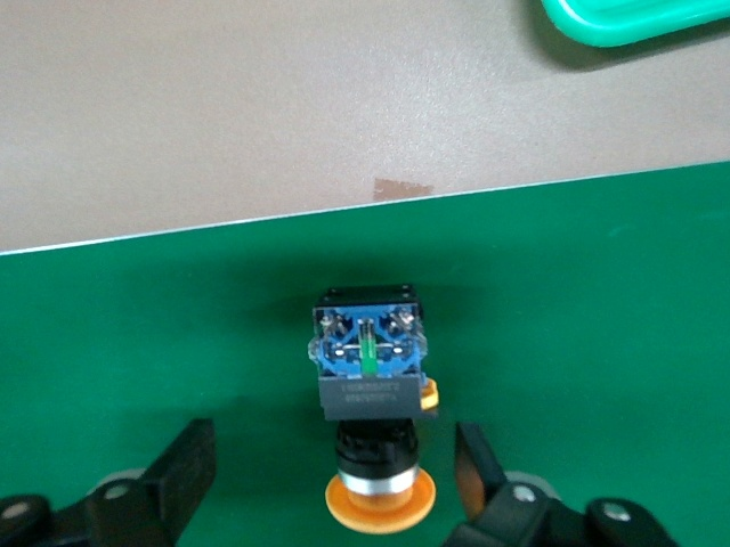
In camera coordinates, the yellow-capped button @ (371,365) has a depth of 131 millimetres.
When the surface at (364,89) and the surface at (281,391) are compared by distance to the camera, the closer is the surface at (281,391).
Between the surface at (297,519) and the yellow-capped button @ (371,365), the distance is 89 millimetres.
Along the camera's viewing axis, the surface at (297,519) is 175 millimetres out.
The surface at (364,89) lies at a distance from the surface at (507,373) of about 148 millimetres.
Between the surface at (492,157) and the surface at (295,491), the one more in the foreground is the surface at (295,491).
